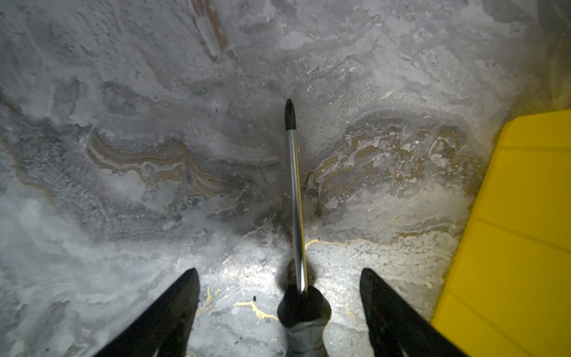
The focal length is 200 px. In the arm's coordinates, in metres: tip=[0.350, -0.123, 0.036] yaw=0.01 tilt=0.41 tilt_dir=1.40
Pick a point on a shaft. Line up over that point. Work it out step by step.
Shaft: pixel (295, 185)
Going straight down, the gripper lands at: (276, 256)
Gap right in the picture ~ 0.010 m
Gap up in the picture ~ 0.042 m
Picture right, in the arm's axes = (cos(yaw), sin(yaw)) = (cos(0.01), sin(0.01)) = (1.000, 0.010)
Picture up, in the arm's axes = (-sin(yaw), cos(yaw)) = (-0.010, 1.000)
Move = gap right * picture right + gap up * picture up = 0.010 * (1.000, 0.010) + 0.042 * (-0.010, 1.000) = (0.010, 0.042) m
Goal = tip + move = (0.350, -0.123) + (0.010, 0.042) = (0.360, -0.081) m
Distance to move = sqrt(0.010**2 + 0.042**2) = 0.043 m
Lined up already (within 0.02 m)? 0.043 >= 0.02, so no
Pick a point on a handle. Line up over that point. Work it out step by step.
Handle: pixel (304, 315)
Going straight down, the gripper lands at: (276, 256)
Gap right in the picture ~ 0.013 m
Gap up in the picture ~ -0.019 m
Picture right, in the arm's axes = (cos(yaw), sin(yaw)) = (cos(0.01), sin(0.01)) = (1.000, 0.010)
Picture up, in the arm's axes = (-sin(yaw), cos(yaw)) = (-0.010, 1.000)
Move = gap right * picture right + gap up * picture up = 0.013 * (1.000, 0.010) + (-0.019) * (-0.010, 1.000) = (0.013, -0.019) m
Goal = tip + move = (0.350, -0.123) + (0.013, -0.019) = (0.363, -0.142) m
Distance to move = sqrt(0.013**2 + (-0.019)**2) = 0.023 m
Lined up already (within 0.02 m)? 0.023 >= 0.02, so no
